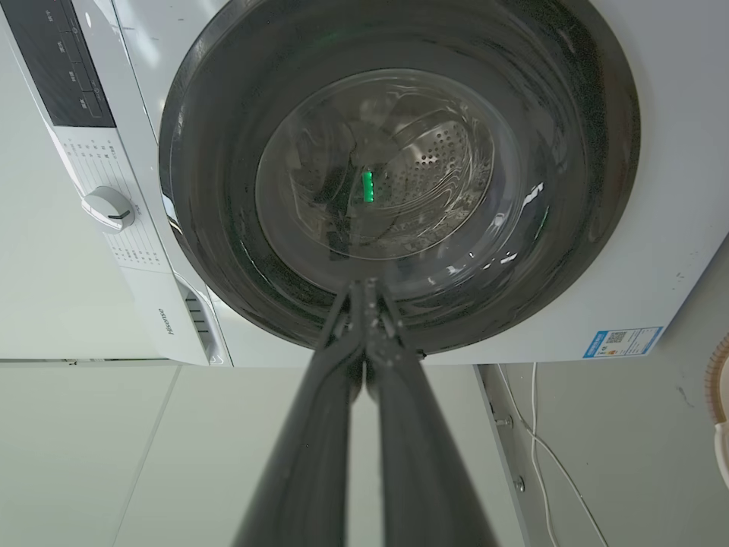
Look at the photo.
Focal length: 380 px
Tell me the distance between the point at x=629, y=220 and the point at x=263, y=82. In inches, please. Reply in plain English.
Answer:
Measured in 3D, the distance from the point at x=629, y=220 to the point at x=263, y=82 is 18.2 inches.
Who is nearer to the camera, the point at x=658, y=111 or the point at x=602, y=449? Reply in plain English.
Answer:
Depth-wise, of the point at x=658, y=111 and the point at x=602, y=449, the nearer is the point at x=658, y=111.
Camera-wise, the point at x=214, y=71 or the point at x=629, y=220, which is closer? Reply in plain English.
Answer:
Of the point at x=214, y=71 and the point at x=629, y=220, the lower depth value goes to the point at x=214, y=71.
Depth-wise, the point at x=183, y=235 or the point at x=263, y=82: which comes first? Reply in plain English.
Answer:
Weighing the point at x=183, y=235 against the point at x=263, y=82 for camera distance, the nearer is the point at x=263, y=82.
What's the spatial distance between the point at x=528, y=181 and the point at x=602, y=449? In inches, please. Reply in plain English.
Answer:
A straight line from the point at x=528, y=181 to the point at x=602, y=449 would be 28.6 inches long.
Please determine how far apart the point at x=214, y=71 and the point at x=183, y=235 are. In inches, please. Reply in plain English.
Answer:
The real-world distance between the point at x=214, y=71 and the point at x=183, y=235 is approximately 7.2 inches.
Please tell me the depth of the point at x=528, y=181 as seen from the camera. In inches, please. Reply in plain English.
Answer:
Looking through the camera, the point at x=528, y=181 is about 15.9 inches away.
